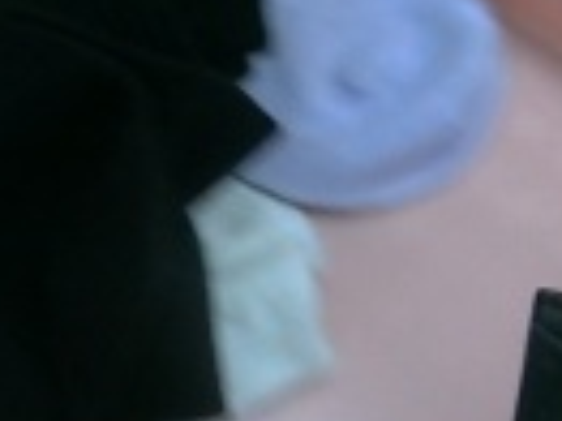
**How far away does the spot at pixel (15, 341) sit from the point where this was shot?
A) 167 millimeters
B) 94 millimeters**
A) 167 millimeters

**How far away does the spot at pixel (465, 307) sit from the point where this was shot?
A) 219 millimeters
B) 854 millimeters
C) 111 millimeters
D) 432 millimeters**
A) 219 millimeters

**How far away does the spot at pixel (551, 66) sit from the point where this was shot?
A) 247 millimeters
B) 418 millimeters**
A) 247 millimeters

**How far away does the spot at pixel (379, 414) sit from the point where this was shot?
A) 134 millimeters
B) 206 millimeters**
B) 206 millimeters

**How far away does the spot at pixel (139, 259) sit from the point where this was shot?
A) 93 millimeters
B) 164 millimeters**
B) 164 millimeters

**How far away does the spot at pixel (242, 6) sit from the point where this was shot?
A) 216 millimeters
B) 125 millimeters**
A) 216 millimeters

